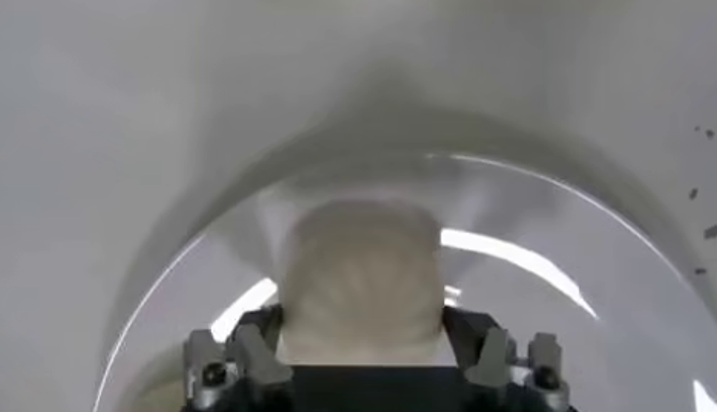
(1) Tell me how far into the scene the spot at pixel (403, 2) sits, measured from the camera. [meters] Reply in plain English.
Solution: Roughly 0.253m.
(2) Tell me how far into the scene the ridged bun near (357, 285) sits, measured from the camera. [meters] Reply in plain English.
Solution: Roughly 0.230m.
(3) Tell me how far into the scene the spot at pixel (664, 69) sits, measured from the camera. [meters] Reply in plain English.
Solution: Roughly 0.258m.
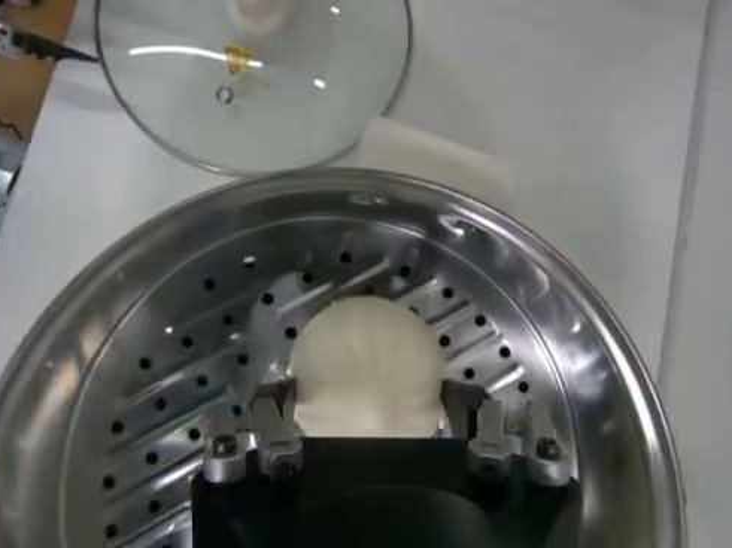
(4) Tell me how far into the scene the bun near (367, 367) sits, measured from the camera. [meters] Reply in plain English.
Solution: Roughly 0.231m.
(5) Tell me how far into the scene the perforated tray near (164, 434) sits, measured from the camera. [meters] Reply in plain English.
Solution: Roughly 0.255m.
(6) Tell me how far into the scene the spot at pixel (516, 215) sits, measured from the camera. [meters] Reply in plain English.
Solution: Roughly 0.464m.
